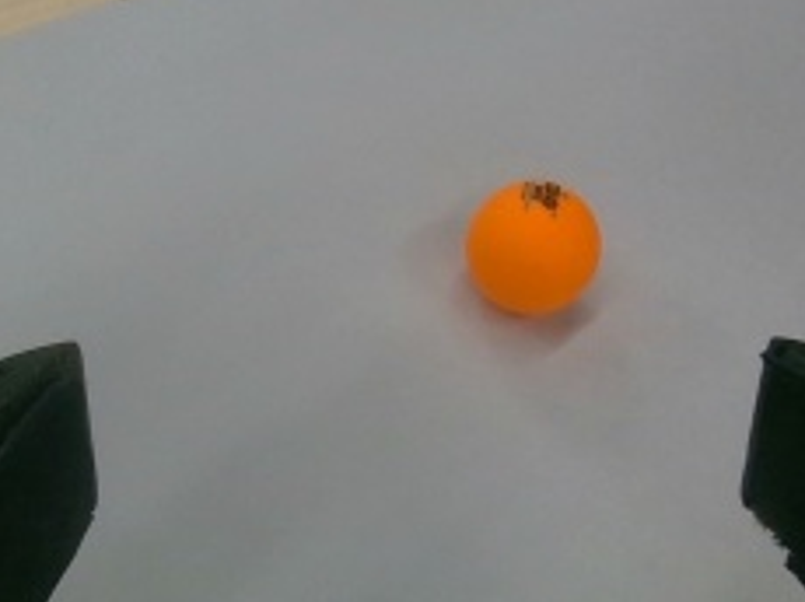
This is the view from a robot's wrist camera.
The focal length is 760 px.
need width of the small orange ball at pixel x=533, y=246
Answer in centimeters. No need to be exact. 4 centimeters
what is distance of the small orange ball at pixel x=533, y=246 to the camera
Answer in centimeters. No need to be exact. 21 centimeters
